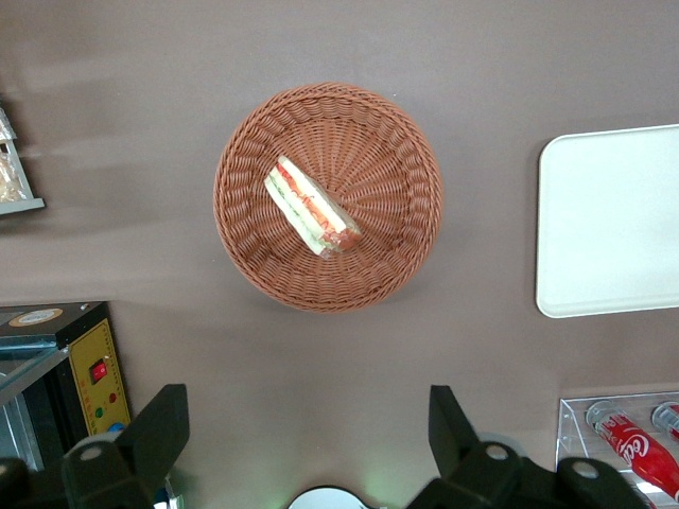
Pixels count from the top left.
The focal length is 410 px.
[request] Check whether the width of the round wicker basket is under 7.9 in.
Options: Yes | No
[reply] No
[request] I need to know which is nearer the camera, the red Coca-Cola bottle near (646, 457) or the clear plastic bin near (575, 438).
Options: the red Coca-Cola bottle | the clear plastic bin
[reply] the red Coca-Cola bottle
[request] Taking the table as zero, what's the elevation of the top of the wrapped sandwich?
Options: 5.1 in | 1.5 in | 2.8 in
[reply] 5.1 in
